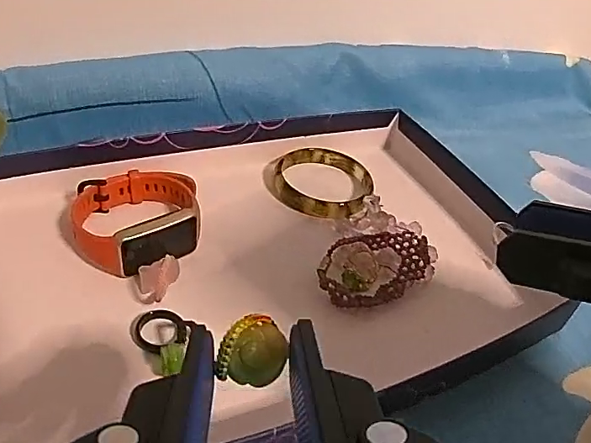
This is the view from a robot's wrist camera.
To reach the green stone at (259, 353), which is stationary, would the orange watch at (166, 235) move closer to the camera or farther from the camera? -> Closer
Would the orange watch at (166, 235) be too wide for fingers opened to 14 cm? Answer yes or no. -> No
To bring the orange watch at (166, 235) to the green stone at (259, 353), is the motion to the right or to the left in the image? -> Right
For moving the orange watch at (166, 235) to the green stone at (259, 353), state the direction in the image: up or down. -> Down
